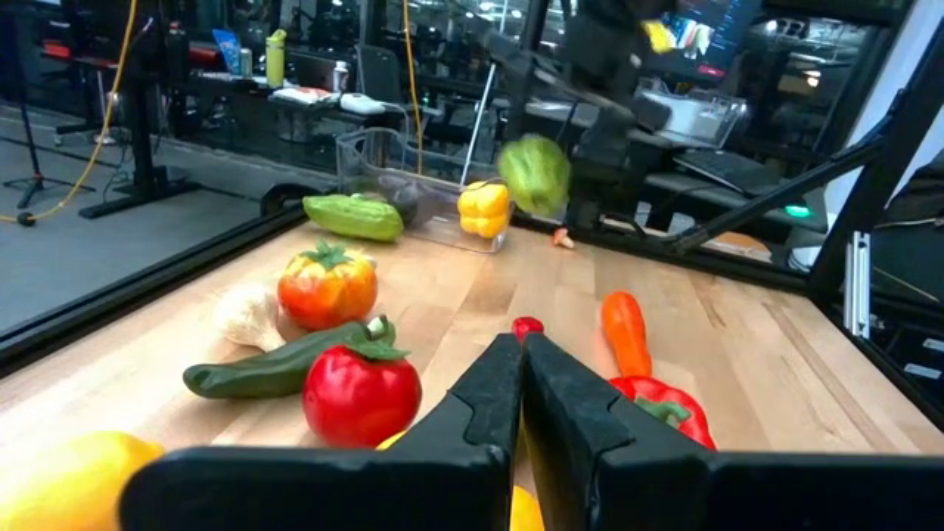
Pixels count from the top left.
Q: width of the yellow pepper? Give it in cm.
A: 7.0cm
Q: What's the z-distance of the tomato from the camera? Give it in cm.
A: 27.9cm
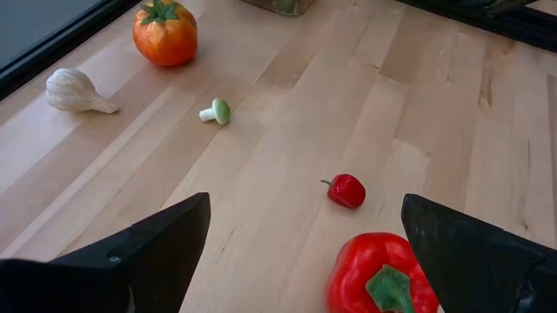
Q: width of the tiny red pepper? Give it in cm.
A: 3.6cm
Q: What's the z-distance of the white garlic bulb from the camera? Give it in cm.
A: 29.6cm
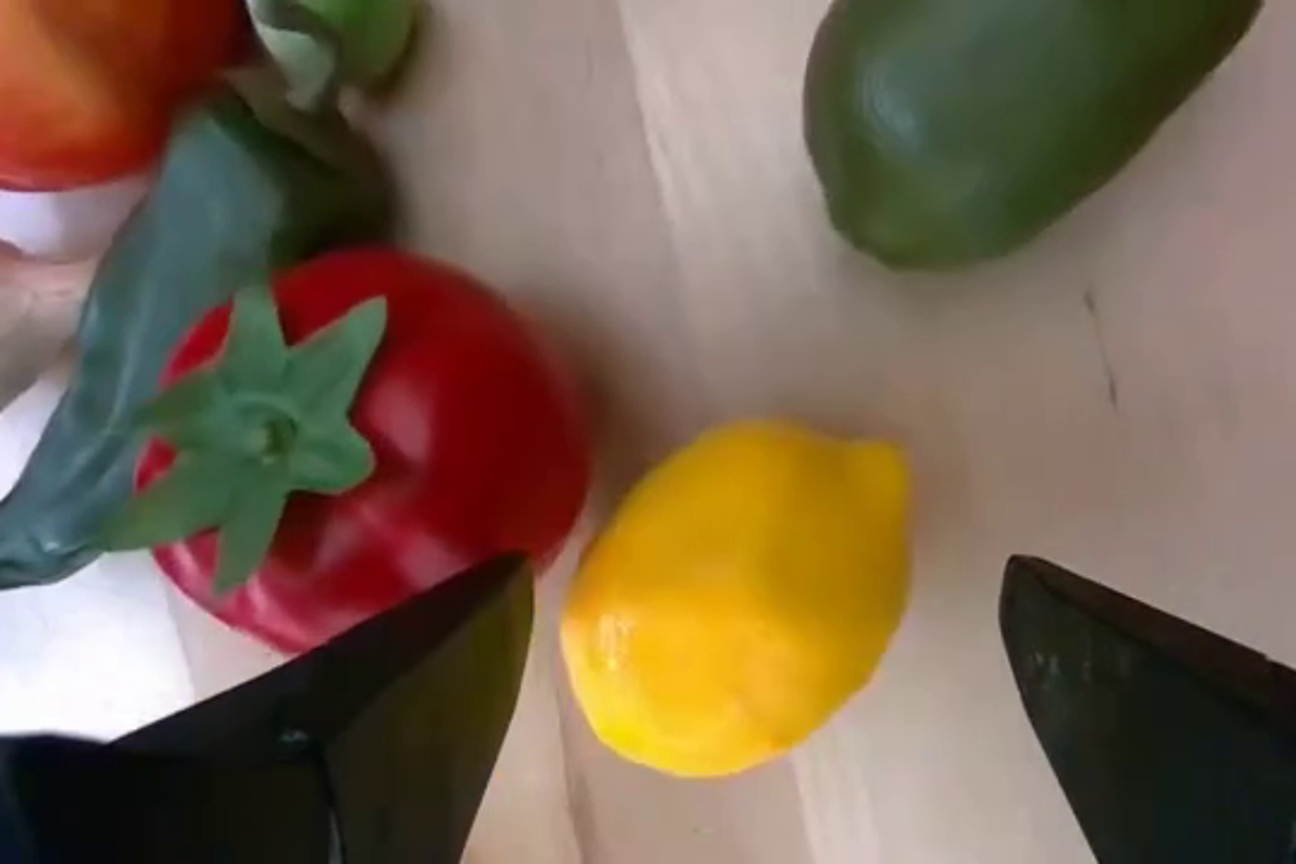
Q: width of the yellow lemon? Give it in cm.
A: 5.4cm
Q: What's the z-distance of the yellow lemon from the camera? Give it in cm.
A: 11.3cm
